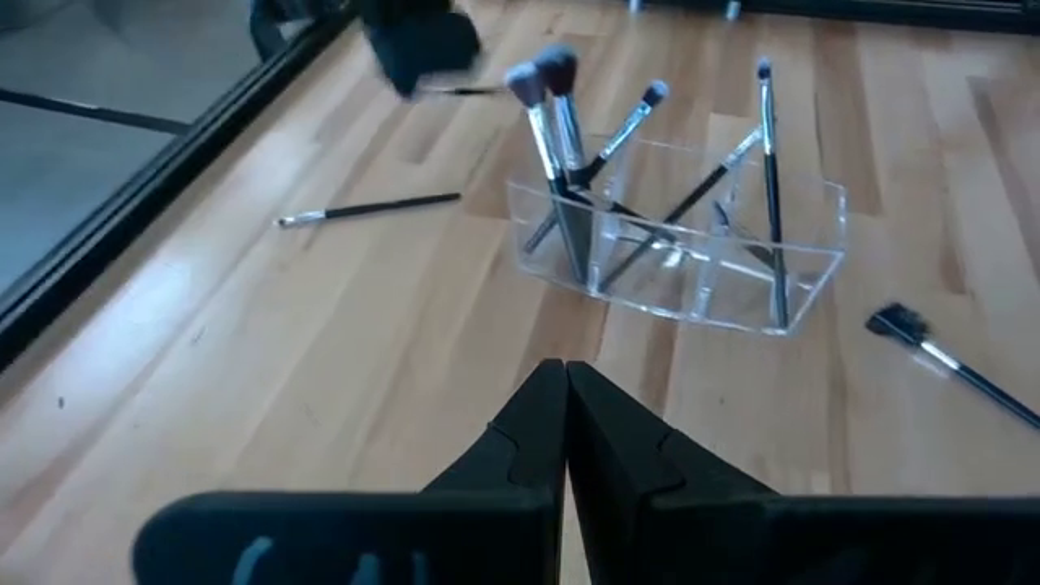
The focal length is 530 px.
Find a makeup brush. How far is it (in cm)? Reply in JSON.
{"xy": [525, 83], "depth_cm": 30.7}
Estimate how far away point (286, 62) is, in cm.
52.4
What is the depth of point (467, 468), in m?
0.062
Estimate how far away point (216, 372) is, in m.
0.326
